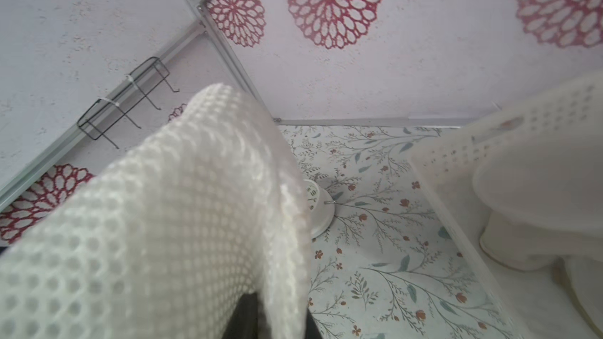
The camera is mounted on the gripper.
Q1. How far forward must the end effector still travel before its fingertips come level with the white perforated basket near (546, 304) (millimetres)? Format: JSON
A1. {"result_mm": 116}

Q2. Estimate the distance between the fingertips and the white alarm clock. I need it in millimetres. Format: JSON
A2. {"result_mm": 388}

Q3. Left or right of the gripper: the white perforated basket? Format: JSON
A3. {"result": "right"}

